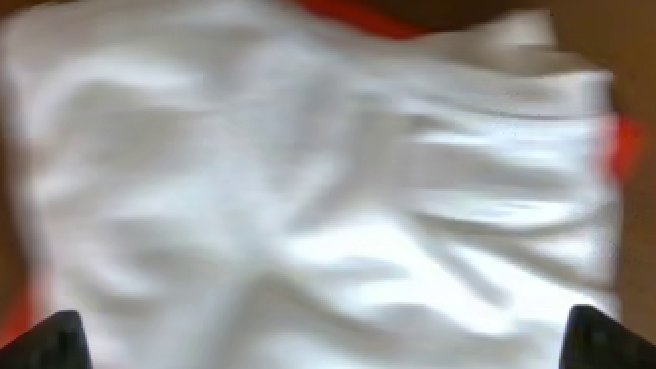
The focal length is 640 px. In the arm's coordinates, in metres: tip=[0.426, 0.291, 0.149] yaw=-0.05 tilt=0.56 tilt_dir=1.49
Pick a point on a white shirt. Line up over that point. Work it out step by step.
White shirt: at (312, 214)
Where the gripper would land: (322, 262)
Error right in the image ≈ -0.003 m
Error up in the image ≈ 0.014 m
Image right, in the arm's axes = (cos(yaw), sin(yaw)) = (cos(-0.05), sin(-0.05)) = (0.999, -0.050)
Image up, in the arm's axes = (-sin(yaw), cos(yaw)) = (0.050, 0.999)
Move = error right × image right + error up × image up = -0.003 × (0.999, -0.050) + 0.014 × (0.050, 0.999) = (-0.002, 0.014) m
Goal = tip + move = (0.426, 0.291) + (-0.002, 0.014) = (0.424, 0.305) m
Length of the move = √((-0.002)² + 0.014²) = 0.014 m
Lined up to begin with (within 0.02 m)? 0.014 < 0.02, so yes
